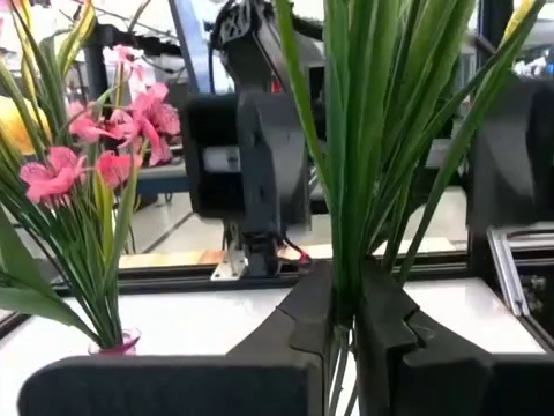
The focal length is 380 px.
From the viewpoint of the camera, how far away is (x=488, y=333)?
1.557 feet

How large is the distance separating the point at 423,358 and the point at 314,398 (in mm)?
24

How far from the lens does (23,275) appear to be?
237 mm

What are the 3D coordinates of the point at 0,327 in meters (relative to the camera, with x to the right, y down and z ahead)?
(-0.419, 0.182, 0.590)

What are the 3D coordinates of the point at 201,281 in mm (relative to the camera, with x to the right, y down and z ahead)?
(-134, 131, 677)

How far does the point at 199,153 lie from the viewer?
17.6cm

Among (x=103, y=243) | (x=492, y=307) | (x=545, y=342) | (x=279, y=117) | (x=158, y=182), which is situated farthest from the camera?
(x=158, y=182)

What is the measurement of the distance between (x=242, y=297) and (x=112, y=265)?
393mm

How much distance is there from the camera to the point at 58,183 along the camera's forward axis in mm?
220

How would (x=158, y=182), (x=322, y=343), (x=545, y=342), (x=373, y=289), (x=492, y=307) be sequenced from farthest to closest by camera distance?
1. (x=158, y=182)
2. (x=492, y=307)
3. (x=545, y=342)
4. (x=373, y=289)
5. (x=322, y=343)

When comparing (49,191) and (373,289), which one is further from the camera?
(49,191)

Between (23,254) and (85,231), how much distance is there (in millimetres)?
36

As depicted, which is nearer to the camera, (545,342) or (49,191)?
(49,191)

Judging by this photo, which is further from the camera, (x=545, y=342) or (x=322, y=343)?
(x=545, y=342)

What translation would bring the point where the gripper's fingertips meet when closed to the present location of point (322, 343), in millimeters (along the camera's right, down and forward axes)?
(-10, 2, -47)

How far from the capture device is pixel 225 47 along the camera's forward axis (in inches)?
17.67

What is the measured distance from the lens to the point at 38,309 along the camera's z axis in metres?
0.24

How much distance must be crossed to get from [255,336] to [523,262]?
2.293 feet

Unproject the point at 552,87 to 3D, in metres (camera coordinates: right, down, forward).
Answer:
(0.098, -0.043, 0.126)

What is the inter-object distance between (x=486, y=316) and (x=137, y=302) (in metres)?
0.56

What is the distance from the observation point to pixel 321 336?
6.3 centimetres

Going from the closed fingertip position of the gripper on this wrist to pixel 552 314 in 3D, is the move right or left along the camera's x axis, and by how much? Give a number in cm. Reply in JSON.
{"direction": "right", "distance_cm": 46.1}

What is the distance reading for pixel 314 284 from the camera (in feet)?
0.28

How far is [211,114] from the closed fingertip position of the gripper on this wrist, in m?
0.10

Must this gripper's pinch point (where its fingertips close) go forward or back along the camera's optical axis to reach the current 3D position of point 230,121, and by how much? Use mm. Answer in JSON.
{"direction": "forward", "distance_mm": 59}

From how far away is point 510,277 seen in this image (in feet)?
1.75

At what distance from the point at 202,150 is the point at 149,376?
148mm
